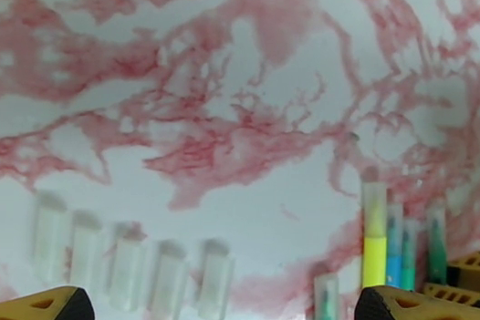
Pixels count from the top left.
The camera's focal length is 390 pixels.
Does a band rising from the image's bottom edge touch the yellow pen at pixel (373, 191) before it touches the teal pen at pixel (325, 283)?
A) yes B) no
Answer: B
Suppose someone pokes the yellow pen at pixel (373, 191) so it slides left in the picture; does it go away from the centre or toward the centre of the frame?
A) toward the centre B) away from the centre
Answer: A
